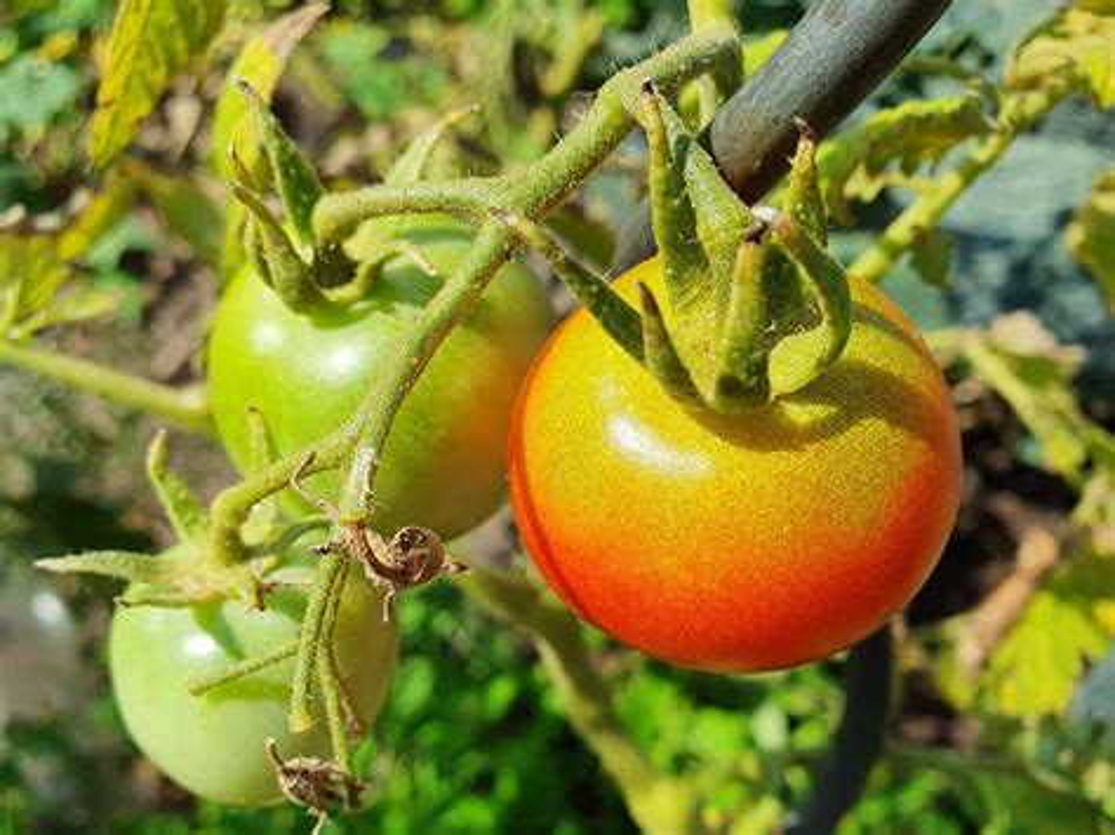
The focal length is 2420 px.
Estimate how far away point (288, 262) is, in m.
0.317
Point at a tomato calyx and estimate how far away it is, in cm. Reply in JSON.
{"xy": [728, 281], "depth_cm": 27.2}
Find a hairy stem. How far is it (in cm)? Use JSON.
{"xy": [419, 358], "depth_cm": 27.6}
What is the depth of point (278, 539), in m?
0.335
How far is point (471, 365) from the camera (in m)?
0.323
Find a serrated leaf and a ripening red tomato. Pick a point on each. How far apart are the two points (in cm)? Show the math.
Serrated leaf: pixel (895, 147), depth ≈ 35.0 cm
Ripening red tomato: pixel (735, 497), depth ≈ 27.8 cm
Difference in the image plane ≈ 5.6 cm
Depth difference = 35.0 - 27.8 = 7.2 cm
Total distance = √(difference in the image plane² + depth difference²) = √(5.6² + 7.2²) = 9.1 cm
